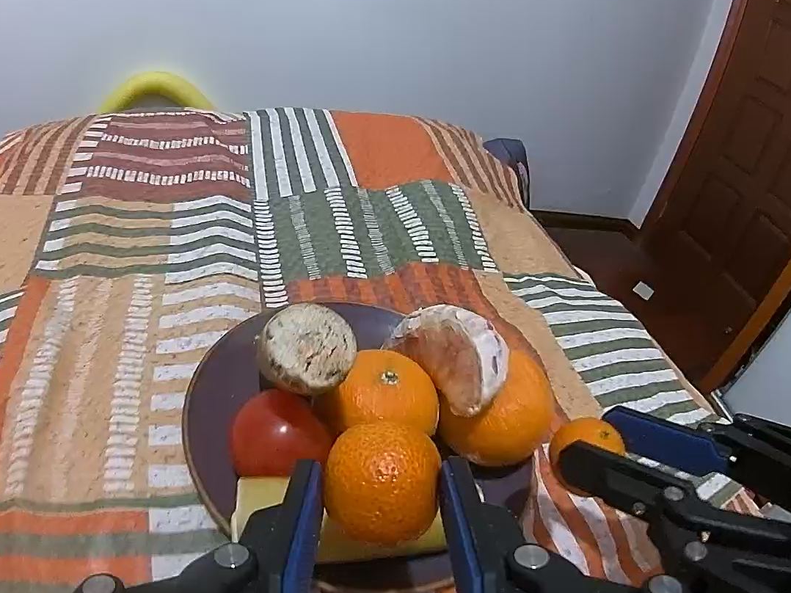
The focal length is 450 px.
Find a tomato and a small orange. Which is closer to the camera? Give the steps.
Tomato: at (274, 431), depth ≈ 18.5 cm
Small orange: at (381, 467), depth ≈ 11.0 cm
Compare the depths: 11.0 < 18.5
Closer to the camera: small orange
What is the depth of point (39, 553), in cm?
15.1
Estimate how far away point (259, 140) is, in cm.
46.8
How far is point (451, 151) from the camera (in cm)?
50.9
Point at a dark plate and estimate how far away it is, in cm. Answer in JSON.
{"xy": [226, 378], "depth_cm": 23.8}
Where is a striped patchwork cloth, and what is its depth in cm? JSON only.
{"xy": [26, 348], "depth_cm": 22.3}
